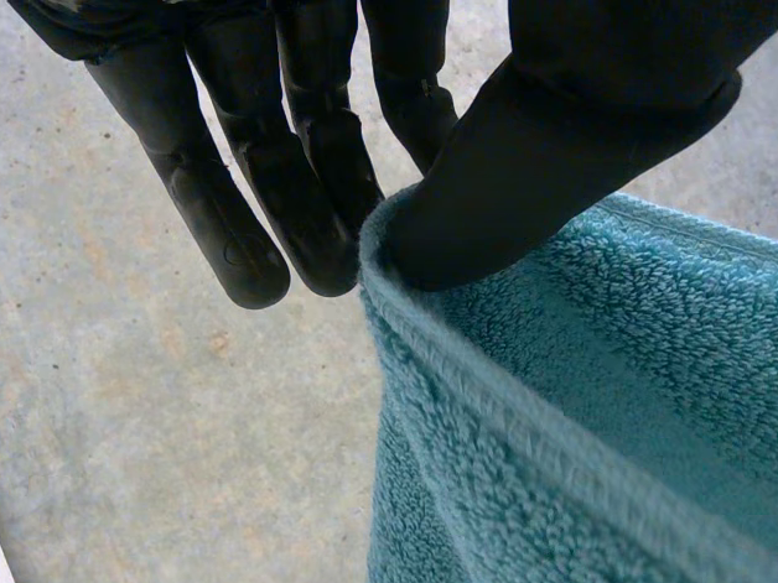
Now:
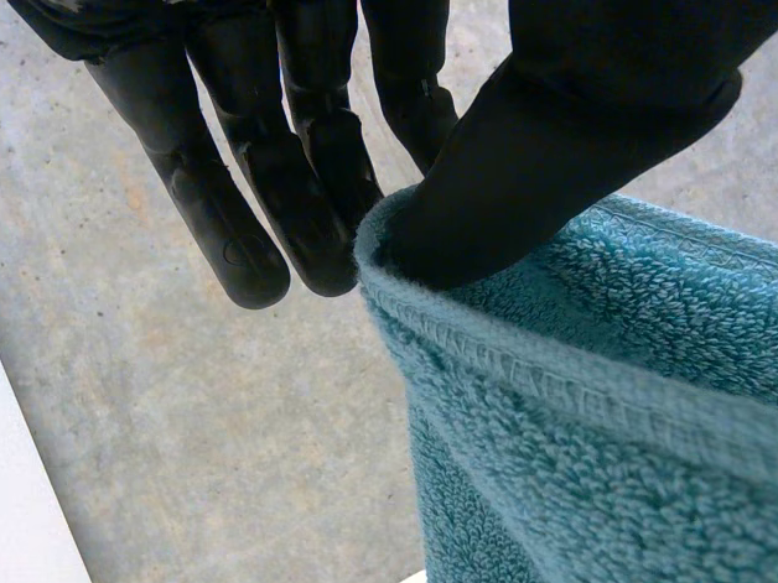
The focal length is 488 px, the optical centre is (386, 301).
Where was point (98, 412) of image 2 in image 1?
[51, 465]
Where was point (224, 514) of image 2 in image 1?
[179, 563]
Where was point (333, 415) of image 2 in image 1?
[289, 460]
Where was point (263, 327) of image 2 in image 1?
[219, 376]
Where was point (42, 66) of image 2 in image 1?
[2, 125]
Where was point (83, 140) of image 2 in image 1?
[42, 196]
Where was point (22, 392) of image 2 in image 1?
out of view
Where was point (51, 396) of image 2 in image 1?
[2, 451]
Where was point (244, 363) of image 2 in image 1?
[201, 412]
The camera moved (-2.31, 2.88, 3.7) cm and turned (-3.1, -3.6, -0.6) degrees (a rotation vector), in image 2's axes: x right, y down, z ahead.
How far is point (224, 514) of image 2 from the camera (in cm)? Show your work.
In image 1: (179, 563)
Lens distortion: small
Without the rotation = (179, 563) rotated by (3.1, 3.6, 0.6) degrees = (217, 522)
Disparity in y = 522 - 514 = 8 px, too small to triangulate
Depth ~ 60.1 cm
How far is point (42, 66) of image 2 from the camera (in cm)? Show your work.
In image 1: (2, 125)
Lens distortion: small
Without the rotation = (2, 125) rotated by (3.1, 3.6, 0.6) degrees = (44, 100)
Disparity in y = 100 - 66 = 34 px
Pixels from centre = 100 - 301 = -201 px
Depth = (focal length * move down - pixels from centre * move ahead) / disparity = (488 * 2.88 - (-201) * 3.7) / 34 = (1405.44 - (-743.7)) / 34 = 2149.14 / 34 = 63.2 cm
